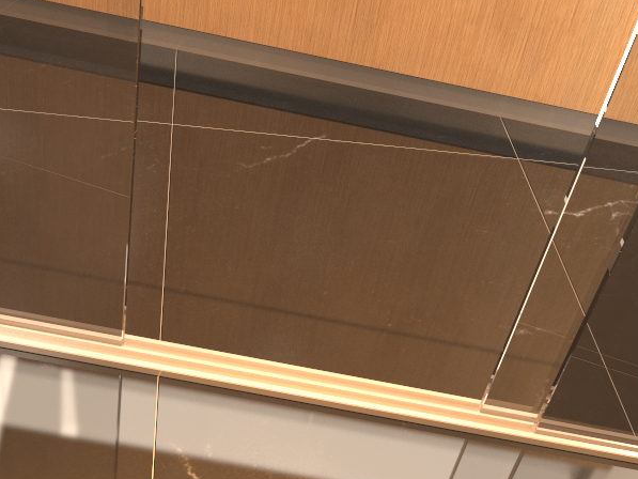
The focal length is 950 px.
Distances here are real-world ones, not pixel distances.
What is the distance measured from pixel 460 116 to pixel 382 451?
1.37 m

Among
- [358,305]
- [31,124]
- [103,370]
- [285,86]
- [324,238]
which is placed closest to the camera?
[31,124]

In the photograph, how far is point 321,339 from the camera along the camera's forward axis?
2048mm

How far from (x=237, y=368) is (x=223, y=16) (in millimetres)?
1252

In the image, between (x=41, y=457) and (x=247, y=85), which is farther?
(x=247, y=85)

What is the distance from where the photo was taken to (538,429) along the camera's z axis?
1902 mm

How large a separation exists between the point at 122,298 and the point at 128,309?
195 mm

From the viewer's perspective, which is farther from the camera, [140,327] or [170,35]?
[170,35]

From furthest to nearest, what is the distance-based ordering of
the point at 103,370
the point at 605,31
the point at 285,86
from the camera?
the point at 285,86
the point at 605,31
the point at 103,370

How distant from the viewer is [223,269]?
85.4 inches

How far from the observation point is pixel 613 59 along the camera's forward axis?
2.73 m

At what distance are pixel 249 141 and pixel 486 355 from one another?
92 cm

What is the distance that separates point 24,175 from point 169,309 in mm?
488

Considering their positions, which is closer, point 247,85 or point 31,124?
point 31,124

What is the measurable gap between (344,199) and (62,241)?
2.93 ft

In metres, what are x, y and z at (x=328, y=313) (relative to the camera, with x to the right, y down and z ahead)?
(0.02, 0.17, 2.11)

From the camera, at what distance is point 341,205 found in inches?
95.9

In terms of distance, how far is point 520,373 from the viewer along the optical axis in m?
1.85

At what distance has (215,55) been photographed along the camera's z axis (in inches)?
115

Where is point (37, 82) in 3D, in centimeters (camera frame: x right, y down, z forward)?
(-45, -25, 156)

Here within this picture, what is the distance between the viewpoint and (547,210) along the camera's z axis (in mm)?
2585

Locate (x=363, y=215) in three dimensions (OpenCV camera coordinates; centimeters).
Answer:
(12, -6, 242)

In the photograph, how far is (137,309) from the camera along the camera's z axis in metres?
2.02
